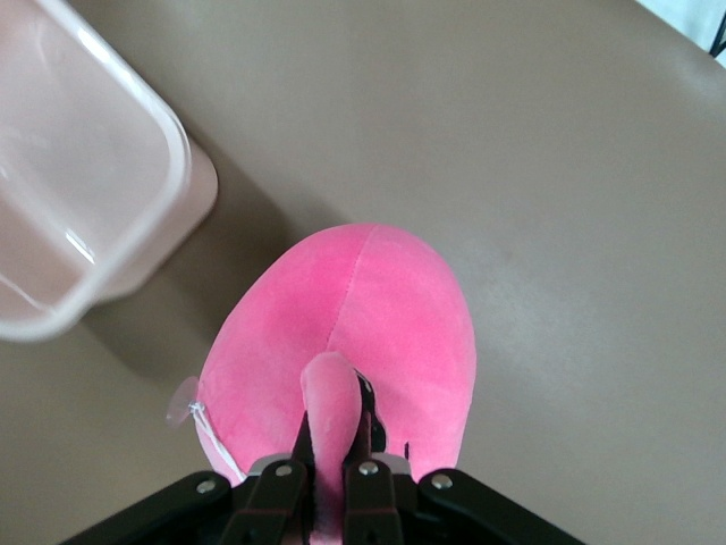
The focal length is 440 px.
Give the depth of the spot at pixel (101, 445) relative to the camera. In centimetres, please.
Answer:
It's about 50.8 cm away.
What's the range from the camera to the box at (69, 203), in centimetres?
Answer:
The camera is 49.2 cm from the box at (69, 203).
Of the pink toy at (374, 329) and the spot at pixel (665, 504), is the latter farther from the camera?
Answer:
yes
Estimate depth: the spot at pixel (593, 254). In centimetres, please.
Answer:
46.5 cm or so.
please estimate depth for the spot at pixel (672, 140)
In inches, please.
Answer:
Depth: 17.9 in.
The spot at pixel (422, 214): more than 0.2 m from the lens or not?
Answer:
yes
